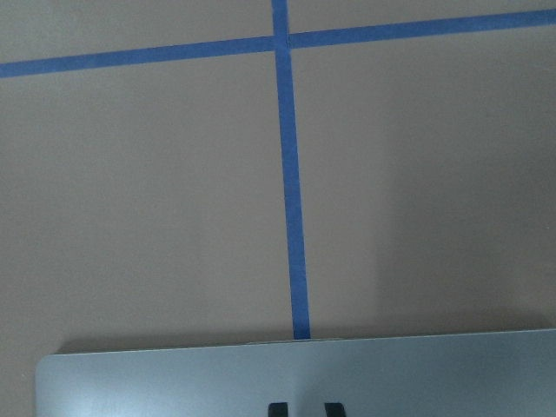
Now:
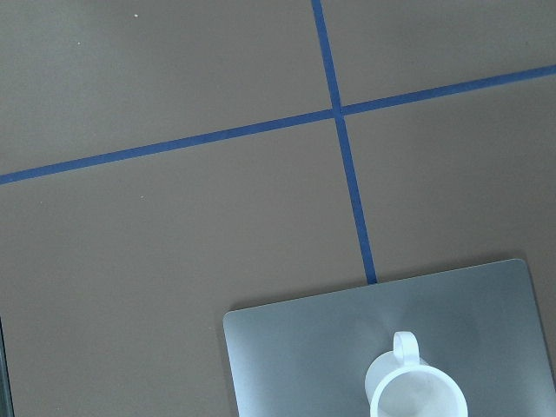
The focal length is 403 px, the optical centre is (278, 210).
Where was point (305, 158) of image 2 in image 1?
[217, 110]
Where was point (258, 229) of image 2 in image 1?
[121, 219]
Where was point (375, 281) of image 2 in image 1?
[307, 335]
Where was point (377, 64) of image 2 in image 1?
out of view
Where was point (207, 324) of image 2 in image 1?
[12, 369]
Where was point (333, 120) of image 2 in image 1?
[273, 53]
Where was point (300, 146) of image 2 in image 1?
[211, 89]
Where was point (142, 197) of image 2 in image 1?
out of view
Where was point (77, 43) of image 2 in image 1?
out of view
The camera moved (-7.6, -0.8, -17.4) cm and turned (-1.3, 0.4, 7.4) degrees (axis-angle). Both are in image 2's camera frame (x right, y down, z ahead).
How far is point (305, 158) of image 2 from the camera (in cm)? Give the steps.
In image 1: (217, 110)
Lens distortion: small
Without the rotation = (217, 110) rotated by (1.3, -0.4, -7.4) degrees = (201, 109)
Disparity in x = 201 - 305 = -104 px
Pixels from centre = 201 - 278 = -77 px
Depth = (focal length * move right - pixels from centre * move ahead) / disparity = (403 * (-7.6) - (-77) * (-17.4)) / (-104) = (-3062.8 - 1339.8) / (-104) = -4402.6 / (-104) = 42.3 cm
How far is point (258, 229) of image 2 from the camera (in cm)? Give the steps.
In image 1: (121, 219)
Lens distortion: small
Without the rotation = (121, 219) rotated by (1.3, -0.4, -7.4) degrees = (120, 230)
Disparity in x = 120 - 258 = -138 px
Pixels from centre = 120 - 278 = -158 px
Depth = (focal length * move right - pixels from centre * move ahead) / disparity = (403 * (-7.6) - (-158) * (-17.4)) / (-138) = (-3062.8 - 2749.2) / (-138) = -5812 / (-138) = 42.1 cm
